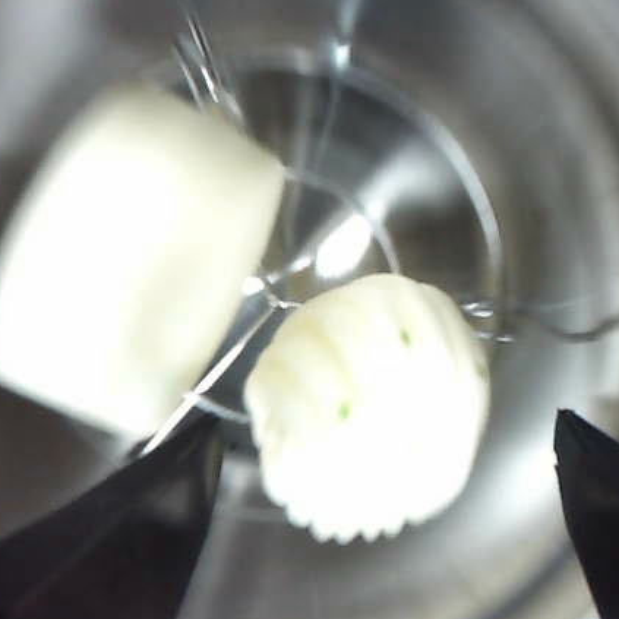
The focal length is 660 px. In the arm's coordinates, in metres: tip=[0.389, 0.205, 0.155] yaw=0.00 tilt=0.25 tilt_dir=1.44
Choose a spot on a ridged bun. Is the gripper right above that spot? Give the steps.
Ridged bun: pixel (368, 403)
Spot straight below the gripper: (391, 424)
Gap right in the picture ≈ -0.005 m
Gap up in the picture ≈ 0.004 m
Picture right, in the arm's axes = (cos(yaw), sin(yaw)) = (cos(0.00), sin(0.00)) = (1.000, 0.000)
Picture up, in the arm's axes = (-sin(yaw), cos(yaw)) = (0.000, 1.000)
Move = gap right * picture right + gap up * picture up = -0.005 * (1.000, 0.000) + 0.004 * (0.000, 1.000) = (-0.005, 0.004) m
Goal = tip + move = (0.389, 0.205) + (-0.005, 0.004) = (0.384, 0.209) m
Length of the move = sqrt((-0.005)^2 + 0.004^2) = 0.006 m
Lined up (within 0.02 m)? 0.006 < 0.02, so yes
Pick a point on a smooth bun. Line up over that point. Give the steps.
Smooth bun: pixel (128, 255)
Spot straight below the gripper: (391, 424)
Gap right in the picture ≈ -0.047 m
Gap up in the picture ≈ 0.034 m
Picture right, in the arm's axes = (cos(yaw), sin(yaw)) = (cos(0.00), sin(0.00)) = (1.000, 0.000)
Picture up, in the arm's axes = (-sin(yaw), cos(yaw)) = (0.000, 1.000)
Move = gap right * picture right + gap up * picture up = -0.047 * (1.000, 0.000) + 0.034 * (0.000, 1.000) = (-0.047, 0.034) m
Goal = tip + move = (0.389, 0.205) + (-0.047, 0.034) = (0.342, 0.239) m
Length of the move = sqrt((-0.047)^2 + 0.034^2) = 0.058 m
Lined up already (within 0.02 m)? 0.058 >= 0.02, so no
